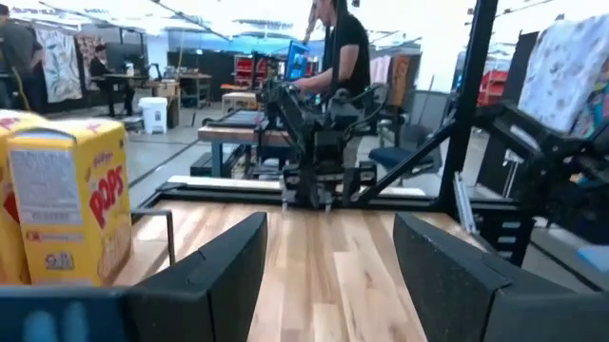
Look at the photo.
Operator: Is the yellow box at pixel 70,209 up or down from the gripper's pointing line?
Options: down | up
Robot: down
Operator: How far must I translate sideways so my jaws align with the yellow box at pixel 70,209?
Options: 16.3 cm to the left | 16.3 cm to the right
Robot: 16.3 cm to the left
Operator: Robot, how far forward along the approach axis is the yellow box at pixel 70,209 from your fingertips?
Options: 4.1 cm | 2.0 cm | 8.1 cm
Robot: 8.1 cm
